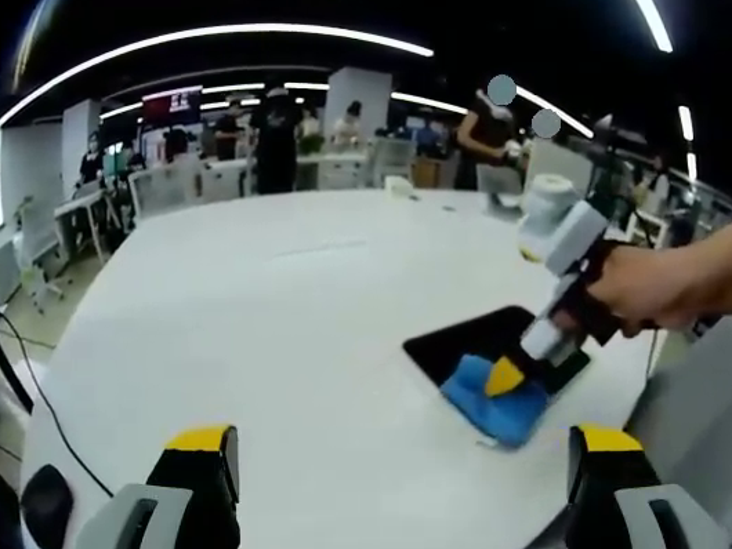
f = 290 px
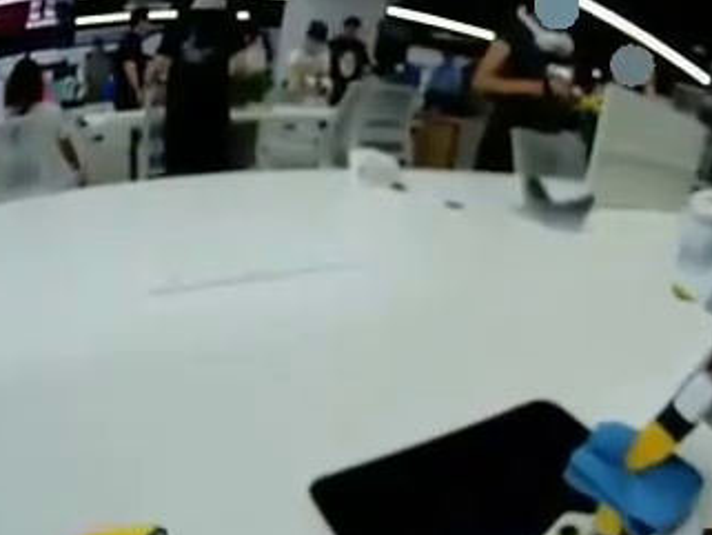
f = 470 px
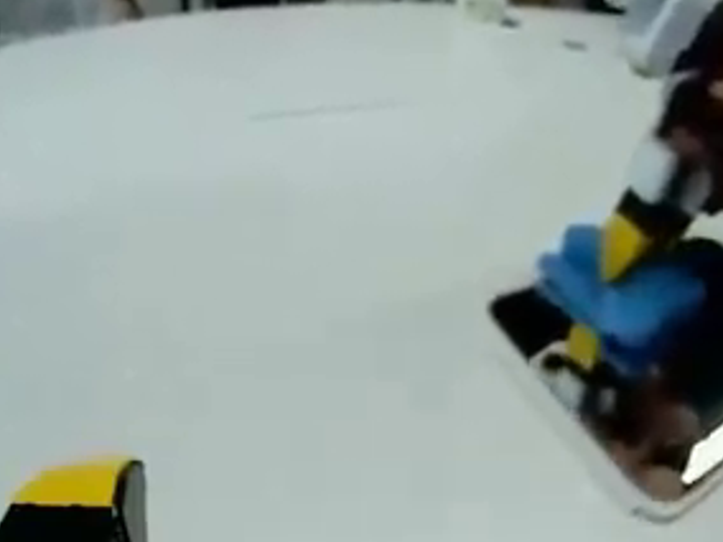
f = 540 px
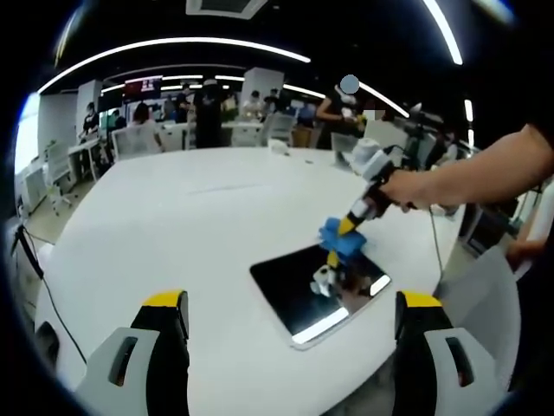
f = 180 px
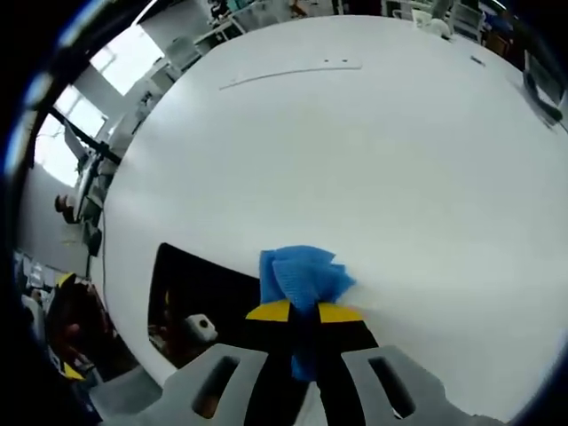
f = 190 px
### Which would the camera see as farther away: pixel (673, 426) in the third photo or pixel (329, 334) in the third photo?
Pixel (329, 334) in the third photo is further away.

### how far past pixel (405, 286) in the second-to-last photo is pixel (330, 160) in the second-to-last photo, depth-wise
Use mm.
Something like 866 millimeters.

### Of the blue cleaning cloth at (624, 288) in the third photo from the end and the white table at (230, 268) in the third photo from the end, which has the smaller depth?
Looks like the blue cleaning cloth.

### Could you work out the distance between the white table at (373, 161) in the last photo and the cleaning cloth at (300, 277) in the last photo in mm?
Somewhere around 131 millimeters.

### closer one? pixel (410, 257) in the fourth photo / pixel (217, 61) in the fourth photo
Should be pixel (410, 257) in the fourth photo.

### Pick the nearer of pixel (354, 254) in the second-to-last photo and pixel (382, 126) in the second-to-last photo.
Pixel (354, 254) in the second-to-last photo is closer.

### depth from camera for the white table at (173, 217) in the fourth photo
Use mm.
About 383 millimeters from the camera.

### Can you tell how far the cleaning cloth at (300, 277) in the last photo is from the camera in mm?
It's about 104 millimeters away.

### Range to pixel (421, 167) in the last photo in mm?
It's about 149 millimeters away.

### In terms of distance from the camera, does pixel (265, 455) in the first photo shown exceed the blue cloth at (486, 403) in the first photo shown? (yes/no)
No

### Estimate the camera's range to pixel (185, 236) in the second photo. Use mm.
Pixel (185, 236) in the second photo sits about 709 millimeters away.

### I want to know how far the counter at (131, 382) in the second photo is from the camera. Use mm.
I'd estimate 365 millimeters.

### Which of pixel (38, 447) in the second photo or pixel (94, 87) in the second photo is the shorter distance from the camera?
Pixel (38, 447) in the second photo.

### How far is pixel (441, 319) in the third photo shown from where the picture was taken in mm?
About 309 millimeters from the camera.

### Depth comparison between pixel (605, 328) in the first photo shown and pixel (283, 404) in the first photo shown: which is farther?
pixel (283, 404) in the first photo shown

